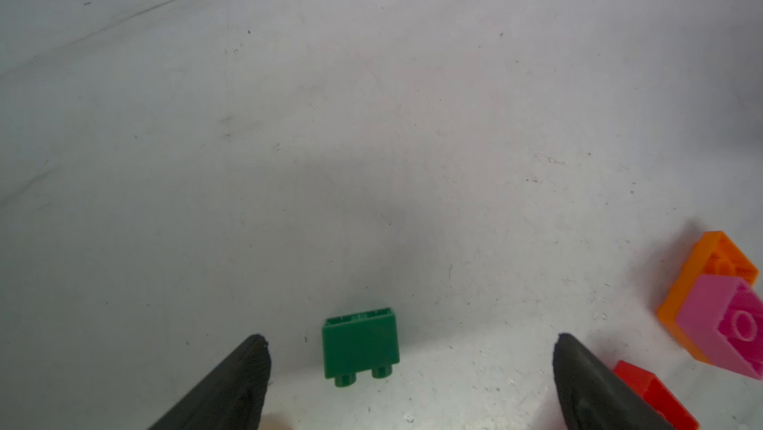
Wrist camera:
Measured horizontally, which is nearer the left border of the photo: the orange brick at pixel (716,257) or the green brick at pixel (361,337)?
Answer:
the green brick
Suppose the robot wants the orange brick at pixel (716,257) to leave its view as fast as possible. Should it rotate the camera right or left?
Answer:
left
